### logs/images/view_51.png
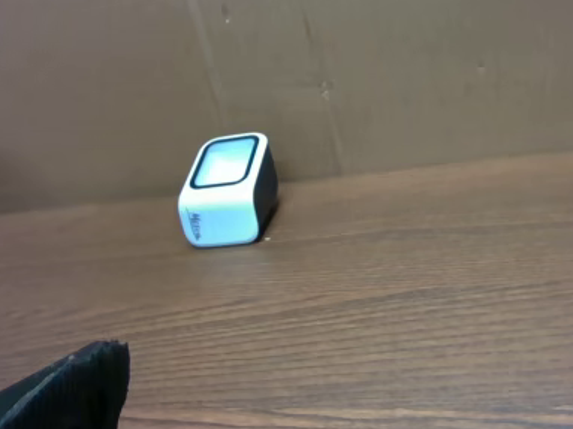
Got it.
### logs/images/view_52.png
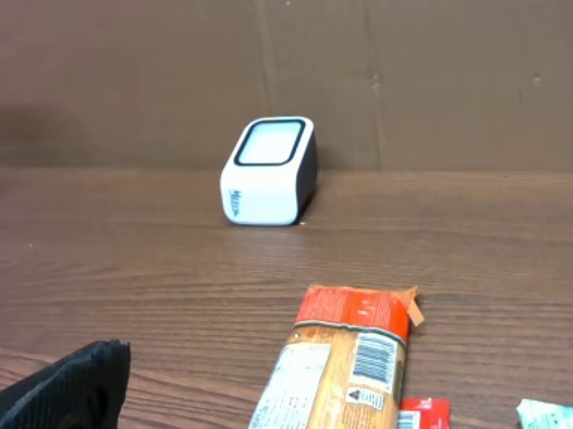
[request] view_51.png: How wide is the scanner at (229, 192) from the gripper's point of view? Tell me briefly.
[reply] Looks like 0.109m.
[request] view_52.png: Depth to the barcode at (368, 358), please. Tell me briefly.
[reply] Approximately 0.309m.
